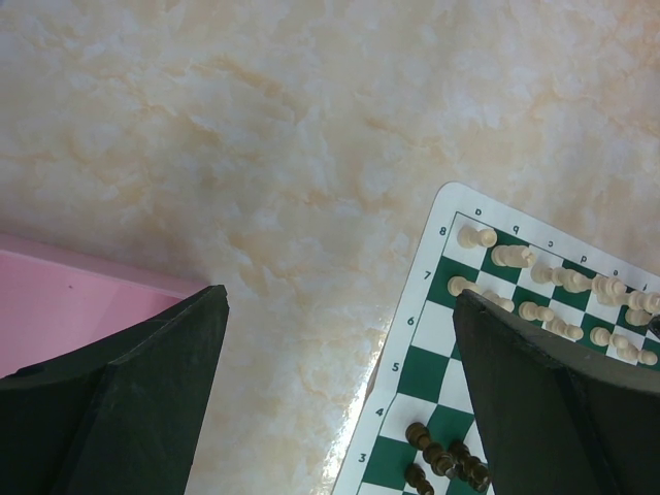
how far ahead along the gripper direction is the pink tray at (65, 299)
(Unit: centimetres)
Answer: about 5.5 cm
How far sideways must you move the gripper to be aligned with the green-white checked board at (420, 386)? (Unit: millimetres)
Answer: 65 mm to the right
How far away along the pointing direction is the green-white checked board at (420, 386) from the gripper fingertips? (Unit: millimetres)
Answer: about 39 mm
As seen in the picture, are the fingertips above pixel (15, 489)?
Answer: yes
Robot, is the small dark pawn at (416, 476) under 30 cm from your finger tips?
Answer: yes
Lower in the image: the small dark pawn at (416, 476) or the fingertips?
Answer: the small dark pawn at (416, 476)
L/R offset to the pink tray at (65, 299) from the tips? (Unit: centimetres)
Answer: 17.3 cm to the left
